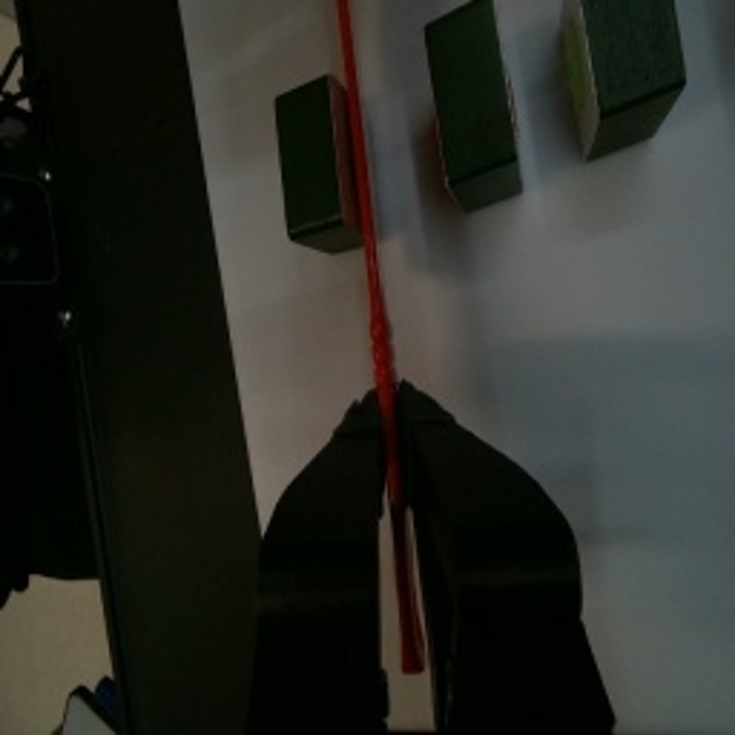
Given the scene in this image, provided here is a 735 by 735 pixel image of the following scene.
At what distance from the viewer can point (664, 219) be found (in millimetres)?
146

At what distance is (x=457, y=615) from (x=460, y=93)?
10.9cm

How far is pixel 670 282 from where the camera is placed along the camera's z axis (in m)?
0.15

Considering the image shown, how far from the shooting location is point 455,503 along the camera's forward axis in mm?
81

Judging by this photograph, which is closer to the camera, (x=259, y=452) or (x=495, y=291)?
(x=495, y=291)

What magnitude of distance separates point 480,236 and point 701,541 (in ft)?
0.35

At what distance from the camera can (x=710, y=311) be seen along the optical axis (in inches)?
5.67

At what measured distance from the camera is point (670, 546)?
153mm

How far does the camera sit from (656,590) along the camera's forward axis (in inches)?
6.12

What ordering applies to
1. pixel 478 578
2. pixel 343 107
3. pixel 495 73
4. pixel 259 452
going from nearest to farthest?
1. pixel 478 578
2. pixel 495 73
3. pixel 343 107
4. pixel 259 452

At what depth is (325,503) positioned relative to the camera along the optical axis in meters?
0.08

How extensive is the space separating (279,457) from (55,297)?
0.14m

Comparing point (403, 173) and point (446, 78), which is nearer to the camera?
point (446, 78)

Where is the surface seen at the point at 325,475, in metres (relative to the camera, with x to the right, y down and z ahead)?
(-0.009, 0.016, 0.091)

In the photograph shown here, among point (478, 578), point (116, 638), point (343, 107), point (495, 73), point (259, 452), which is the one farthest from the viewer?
point (116, 638)

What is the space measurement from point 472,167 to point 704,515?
0.383 feet

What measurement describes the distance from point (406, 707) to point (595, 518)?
0.10 metres

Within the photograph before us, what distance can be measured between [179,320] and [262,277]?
49 millimetres

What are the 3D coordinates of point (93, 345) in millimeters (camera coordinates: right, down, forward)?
(-146, -9, 234)

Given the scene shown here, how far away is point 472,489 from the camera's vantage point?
85mm

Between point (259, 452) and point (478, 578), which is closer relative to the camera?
point (478, 578)

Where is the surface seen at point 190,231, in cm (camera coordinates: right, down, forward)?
(-8.4, -4.8, 20.8)

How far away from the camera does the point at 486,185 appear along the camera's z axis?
14.1 cm
